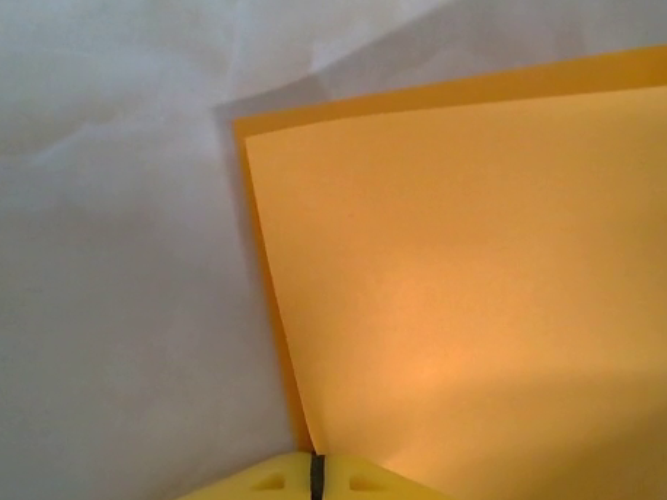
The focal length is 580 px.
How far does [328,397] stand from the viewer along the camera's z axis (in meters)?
0.091

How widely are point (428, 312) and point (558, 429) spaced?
0.046m

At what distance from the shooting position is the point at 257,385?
86 mm

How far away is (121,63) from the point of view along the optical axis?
7.0 centimetres

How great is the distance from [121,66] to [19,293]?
3.0cm

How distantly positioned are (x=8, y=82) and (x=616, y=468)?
141 mm

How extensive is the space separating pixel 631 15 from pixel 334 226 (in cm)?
7.5

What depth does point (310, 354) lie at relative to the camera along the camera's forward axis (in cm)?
8.9

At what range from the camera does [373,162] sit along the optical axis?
8.7 cm

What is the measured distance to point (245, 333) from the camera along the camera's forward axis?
0.084 m

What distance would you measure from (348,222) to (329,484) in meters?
0.038

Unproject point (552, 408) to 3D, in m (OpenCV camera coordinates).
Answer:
(0.045, 0.032, 0.117)

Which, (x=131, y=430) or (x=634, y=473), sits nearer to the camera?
(x=131, y=430)

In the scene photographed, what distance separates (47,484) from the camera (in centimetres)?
7.3

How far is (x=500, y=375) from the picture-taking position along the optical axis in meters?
0.108

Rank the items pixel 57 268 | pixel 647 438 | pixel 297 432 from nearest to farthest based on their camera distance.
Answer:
pixel 57 268, pixel 297 432, pixel 647 438

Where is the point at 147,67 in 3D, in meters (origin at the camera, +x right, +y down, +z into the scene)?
(-0.023, -0.023, 0.071)

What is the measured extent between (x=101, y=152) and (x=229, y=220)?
0.74 inches

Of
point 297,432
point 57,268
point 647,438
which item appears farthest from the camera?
point 647,438

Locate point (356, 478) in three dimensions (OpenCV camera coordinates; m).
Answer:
(0.003, 0.033, 0.081)

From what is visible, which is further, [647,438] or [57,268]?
[647,438]

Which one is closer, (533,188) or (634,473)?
(533,188)

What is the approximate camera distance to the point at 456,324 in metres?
0.100
